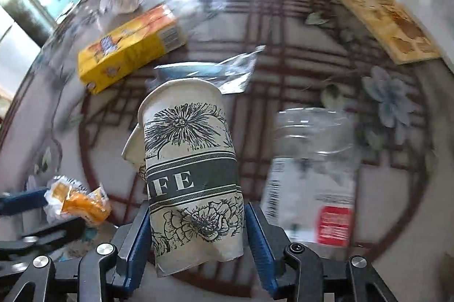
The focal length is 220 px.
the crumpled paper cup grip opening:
46 mm
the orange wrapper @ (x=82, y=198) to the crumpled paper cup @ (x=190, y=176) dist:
104 mm
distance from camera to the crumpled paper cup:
103 mm
